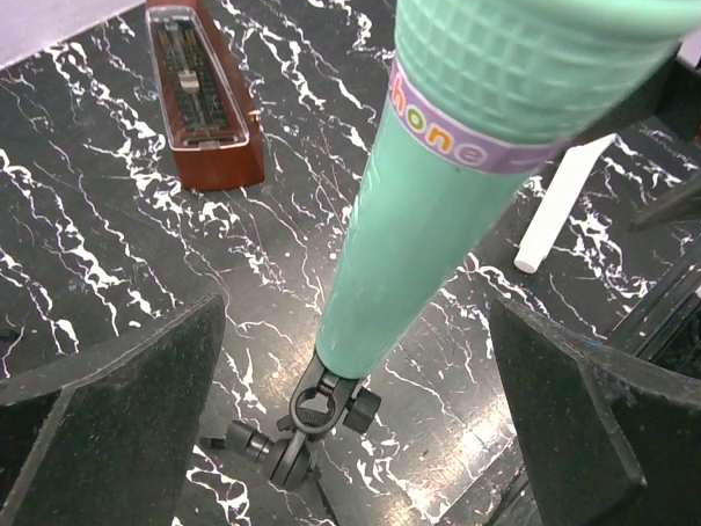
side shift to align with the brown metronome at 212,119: 14.4 cm to the left
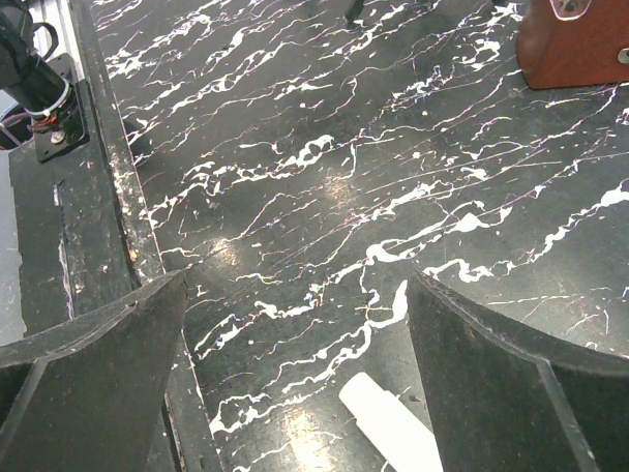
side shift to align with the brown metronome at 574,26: 21.6 cm to the right
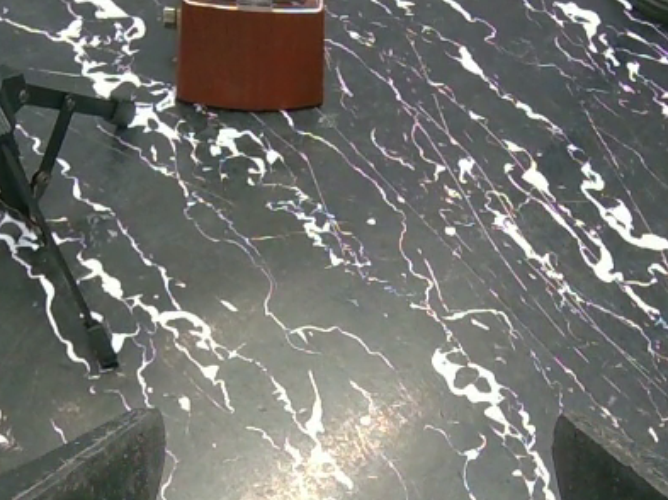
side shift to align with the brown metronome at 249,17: 6.5 cm to the left
